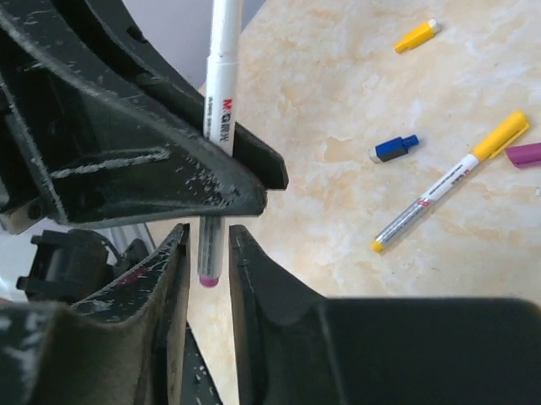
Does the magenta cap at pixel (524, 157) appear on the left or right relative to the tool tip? Right, I think.
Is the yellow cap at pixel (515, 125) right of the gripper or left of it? Should be right.
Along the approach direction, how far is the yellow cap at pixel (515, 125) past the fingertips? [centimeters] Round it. Approximately 12cm.
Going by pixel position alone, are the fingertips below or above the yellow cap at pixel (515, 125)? In the photo, the fingertips are below the yellow cap at pixel (515, 125).
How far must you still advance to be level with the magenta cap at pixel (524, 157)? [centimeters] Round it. 10cm ahead.
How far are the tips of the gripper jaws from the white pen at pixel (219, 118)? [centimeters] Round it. 5cm from the fingertips.
